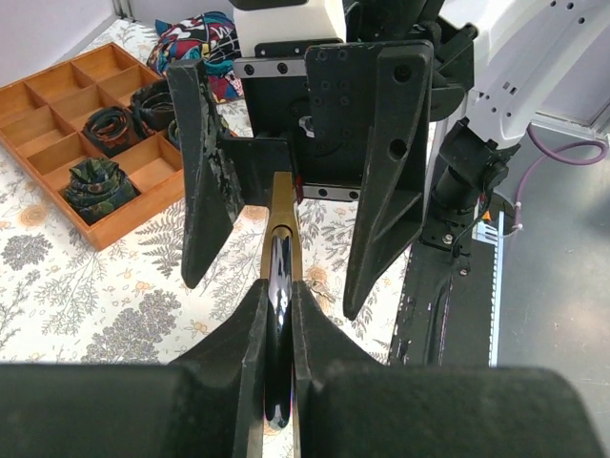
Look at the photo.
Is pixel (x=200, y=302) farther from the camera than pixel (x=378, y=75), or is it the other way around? pixel (x=200, y=302)
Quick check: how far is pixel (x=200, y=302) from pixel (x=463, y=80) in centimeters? 38.2
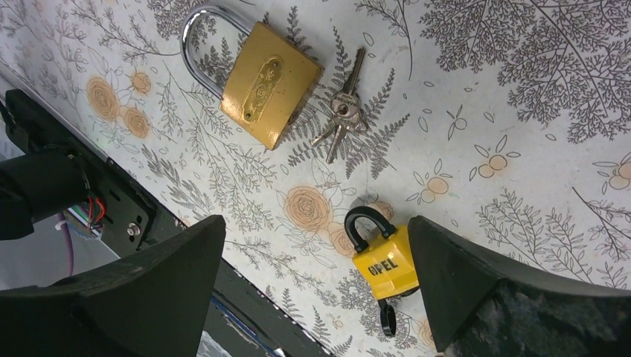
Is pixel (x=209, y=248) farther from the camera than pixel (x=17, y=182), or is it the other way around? pixel (x=17, y=182)
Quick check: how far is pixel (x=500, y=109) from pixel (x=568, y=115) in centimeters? 3.2
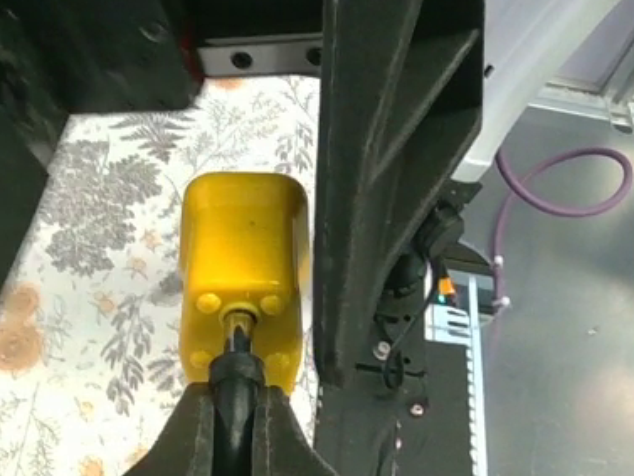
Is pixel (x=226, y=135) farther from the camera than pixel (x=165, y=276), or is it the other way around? pixel (x=226, y=135)
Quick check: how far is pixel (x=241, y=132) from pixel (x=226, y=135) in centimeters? 1.6
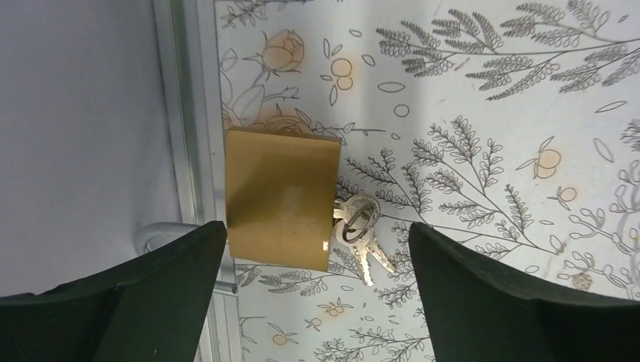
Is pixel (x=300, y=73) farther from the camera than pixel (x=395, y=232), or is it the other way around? pixel (x=395, y=232)
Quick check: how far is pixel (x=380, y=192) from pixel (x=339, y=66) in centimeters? 6.2
